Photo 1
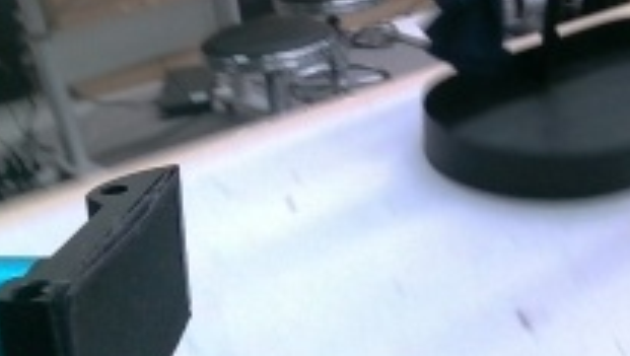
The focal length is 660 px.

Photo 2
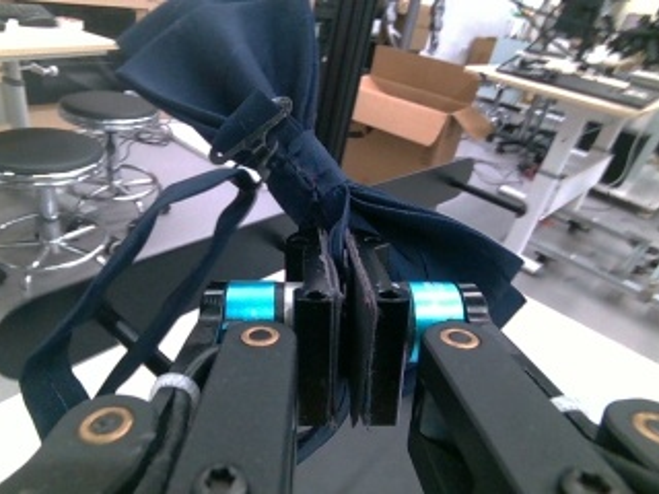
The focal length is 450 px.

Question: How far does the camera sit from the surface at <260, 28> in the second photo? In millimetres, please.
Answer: 121 mm.

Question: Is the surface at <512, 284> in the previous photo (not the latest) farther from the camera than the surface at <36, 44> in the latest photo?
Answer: No.

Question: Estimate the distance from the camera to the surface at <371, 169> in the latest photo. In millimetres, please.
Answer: 2075 mm.

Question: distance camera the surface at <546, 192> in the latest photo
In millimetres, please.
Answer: 1818 mm.

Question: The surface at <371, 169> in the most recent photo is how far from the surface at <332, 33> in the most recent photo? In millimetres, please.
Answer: 869 mm.

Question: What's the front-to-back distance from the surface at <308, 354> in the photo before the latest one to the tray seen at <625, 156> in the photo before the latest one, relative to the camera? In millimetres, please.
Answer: 64 mm.

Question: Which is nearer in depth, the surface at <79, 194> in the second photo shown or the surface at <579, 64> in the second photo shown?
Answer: The surface at <79, 194> in the second photo shown.

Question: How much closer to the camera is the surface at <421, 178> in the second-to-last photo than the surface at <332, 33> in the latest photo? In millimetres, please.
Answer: 873 mm.

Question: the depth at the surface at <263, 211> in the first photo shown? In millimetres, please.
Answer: 378 mm.

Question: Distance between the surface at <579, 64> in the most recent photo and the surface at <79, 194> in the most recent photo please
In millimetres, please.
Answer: 2237 mm.

